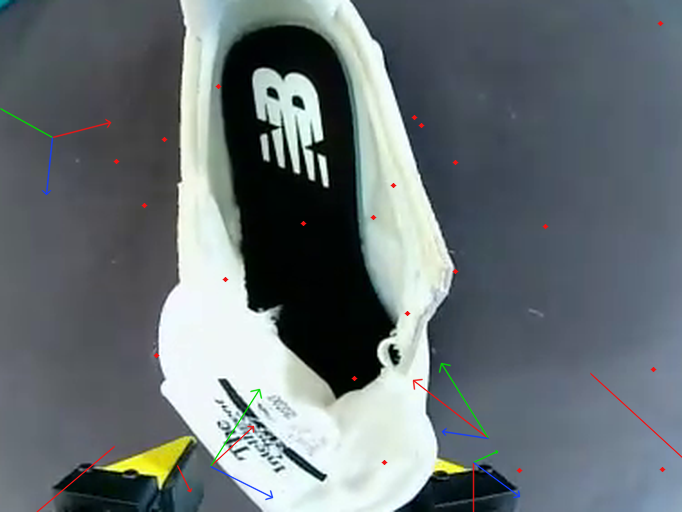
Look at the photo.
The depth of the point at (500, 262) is twenty-two centimetres.
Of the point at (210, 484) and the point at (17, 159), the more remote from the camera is the point at (210, 484).
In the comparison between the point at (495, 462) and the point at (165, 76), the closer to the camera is the point at (165, 76).
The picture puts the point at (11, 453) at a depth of twenty-six centimetres.
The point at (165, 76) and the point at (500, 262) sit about twenty-three centimetres from each other.
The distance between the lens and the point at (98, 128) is twenty centimetres.
